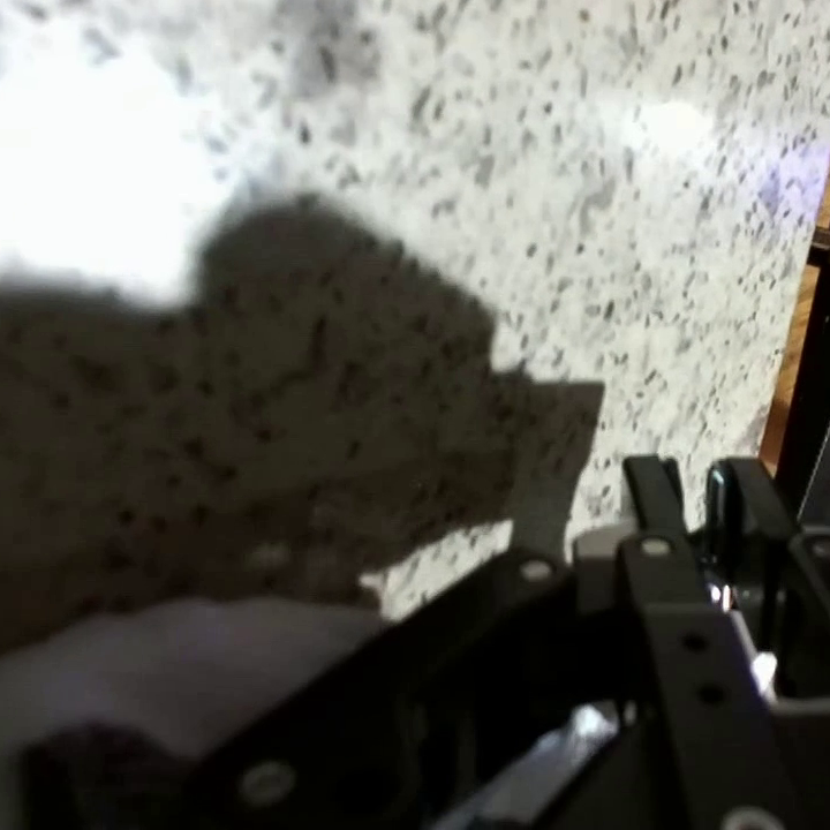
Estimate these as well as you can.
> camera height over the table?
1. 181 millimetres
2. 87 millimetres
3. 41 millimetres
2.
